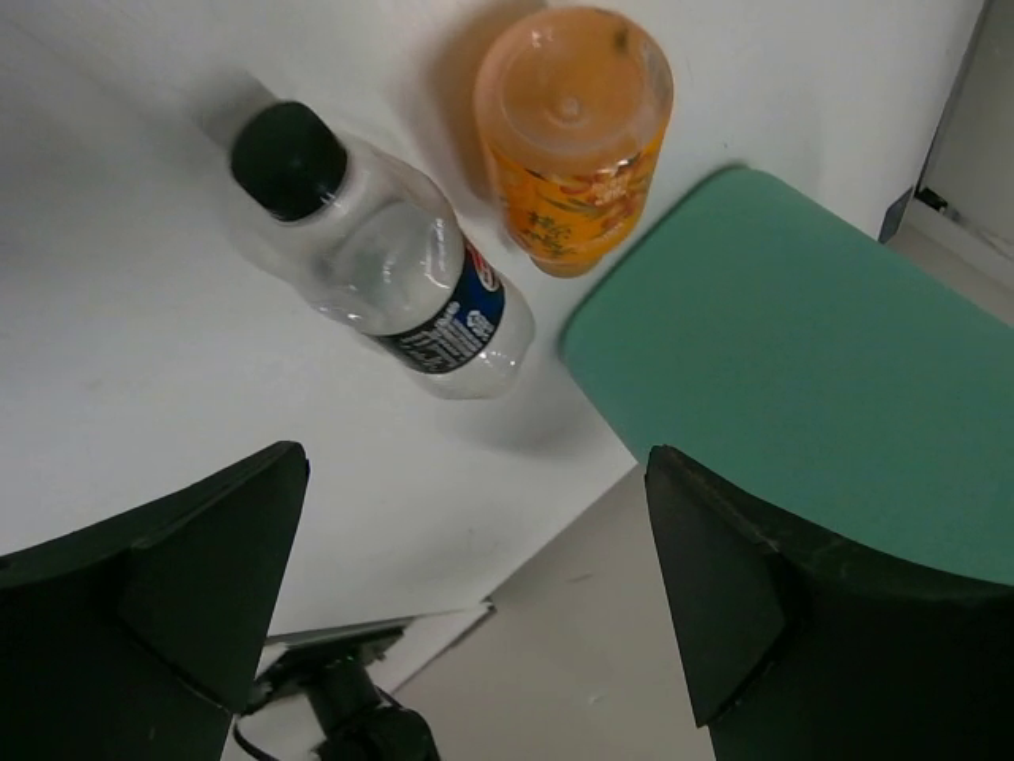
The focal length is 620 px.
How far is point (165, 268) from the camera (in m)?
0.21
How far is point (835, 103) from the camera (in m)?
0.40
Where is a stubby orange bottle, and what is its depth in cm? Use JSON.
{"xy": [574, 135], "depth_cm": 19.5}
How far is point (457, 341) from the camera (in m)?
0.24
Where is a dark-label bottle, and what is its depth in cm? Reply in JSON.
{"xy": [381, 254], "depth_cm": 19.5}
